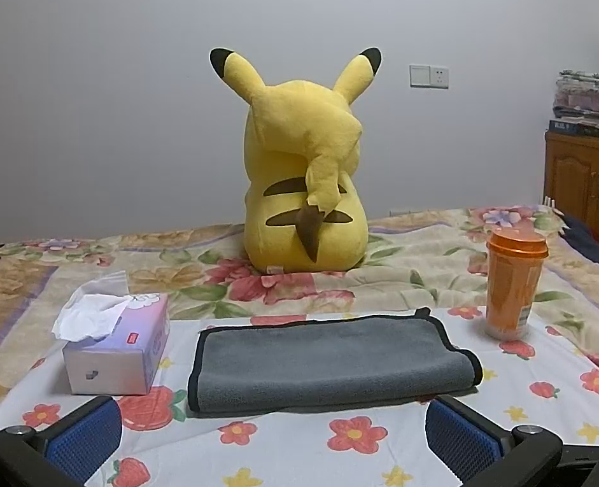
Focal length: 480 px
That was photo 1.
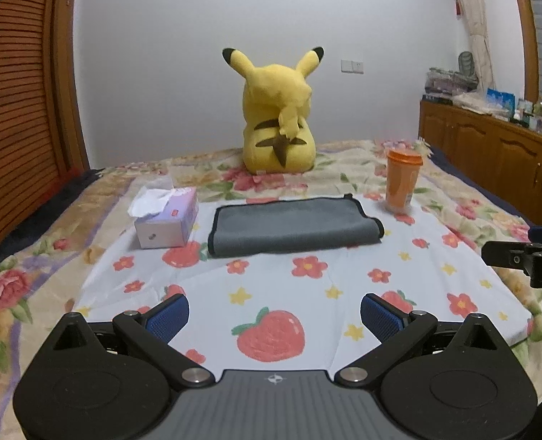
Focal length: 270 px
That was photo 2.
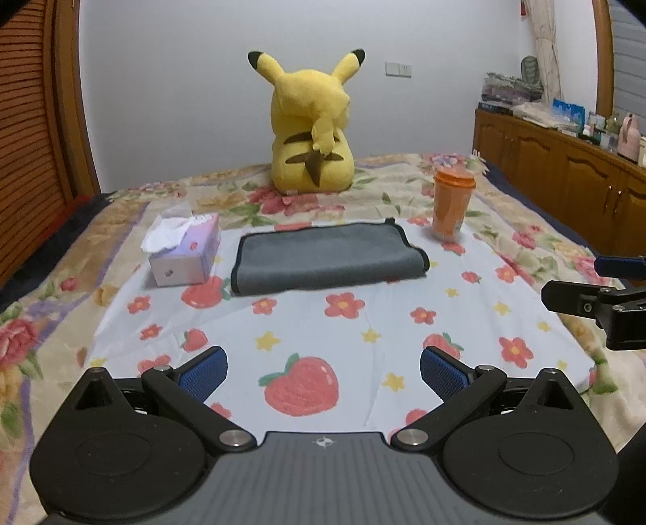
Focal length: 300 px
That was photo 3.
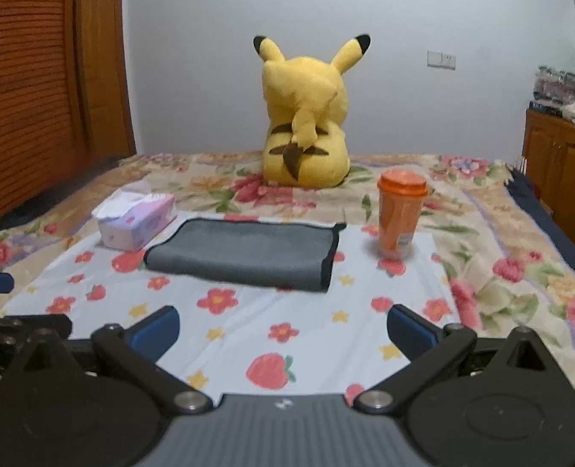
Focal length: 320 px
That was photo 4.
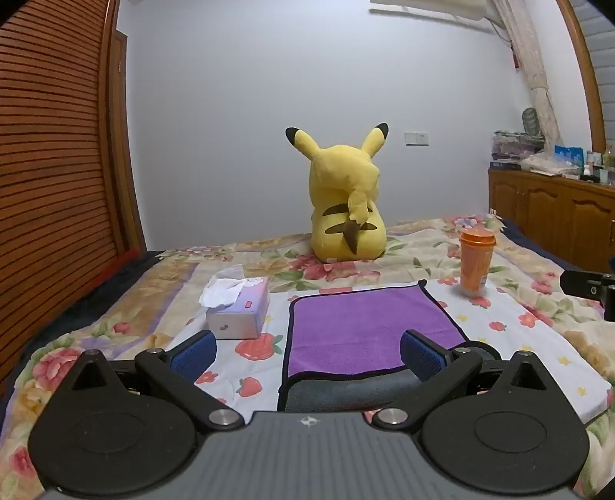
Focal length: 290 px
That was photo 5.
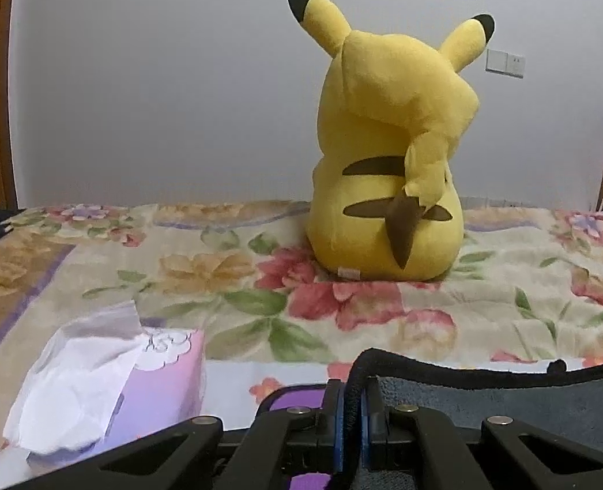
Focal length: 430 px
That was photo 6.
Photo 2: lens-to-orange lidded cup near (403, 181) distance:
0.5 meters
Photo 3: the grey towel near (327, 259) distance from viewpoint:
0.5 meters
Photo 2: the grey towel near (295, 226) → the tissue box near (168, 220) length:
0.2 meters
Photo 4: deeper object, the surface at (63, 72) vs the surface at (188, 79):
the surface at (188, 79)
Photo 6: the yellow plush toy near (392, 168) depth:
0.6 meters
